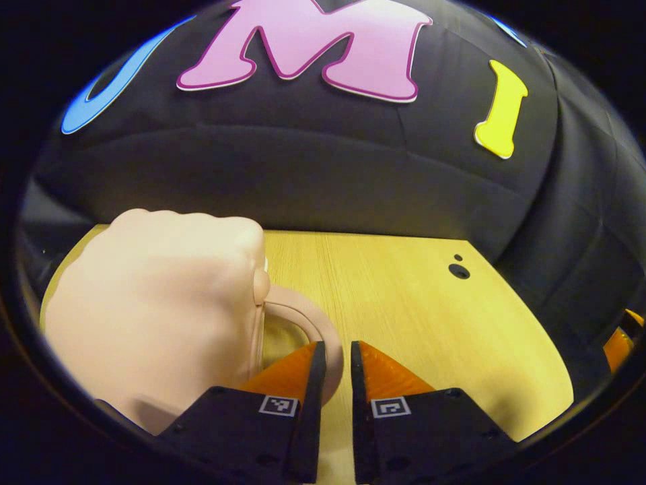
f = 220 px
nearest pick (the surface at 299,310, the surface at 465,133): The surface at 299,310.
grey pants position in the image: No grey pants in view.
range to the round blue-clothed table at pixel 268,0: No round blue-clothed table in view.
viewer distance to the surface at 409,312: 32 centimetres.
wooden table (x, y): 422,316
